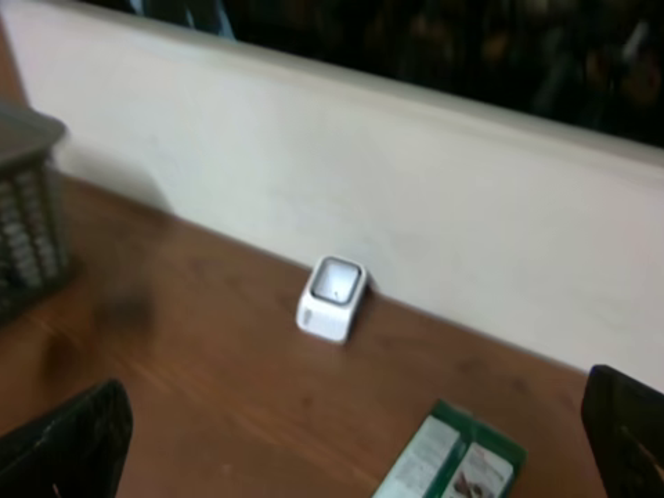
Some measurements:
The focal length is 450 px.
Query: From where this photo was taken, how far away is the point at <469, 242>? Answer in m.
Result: 0.708 m.
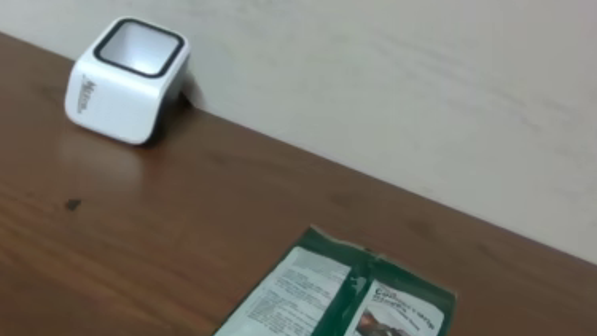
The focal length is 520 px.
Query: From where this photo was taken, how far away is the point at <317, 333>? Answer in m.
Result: 0.339 m.
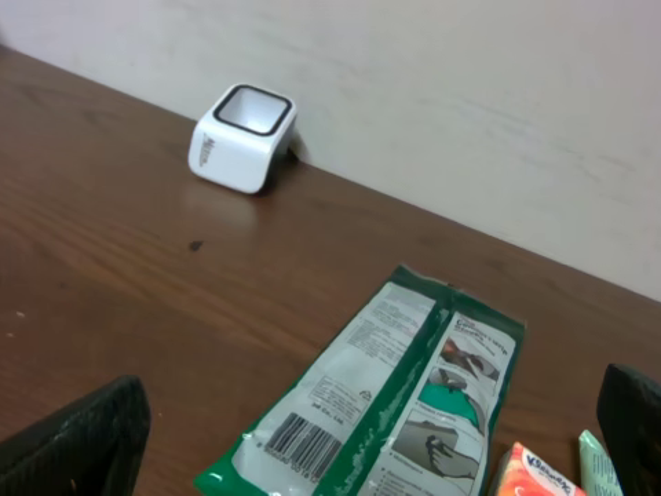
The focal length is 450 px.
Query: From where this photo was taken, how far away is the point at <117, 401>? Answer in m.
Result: 0.088 m.
